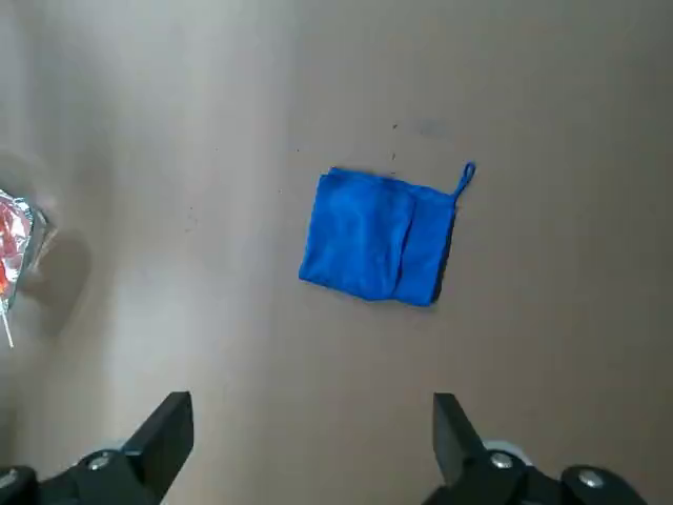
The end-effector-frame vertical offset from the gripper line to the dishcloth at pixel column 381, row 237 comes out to 1.4 inches up.
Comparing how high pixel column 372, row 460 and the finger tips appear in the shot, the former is lower.
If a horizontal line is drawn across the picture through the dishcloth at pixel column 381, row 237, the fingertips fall below it.
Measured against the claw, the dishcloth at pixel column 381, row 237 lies right.
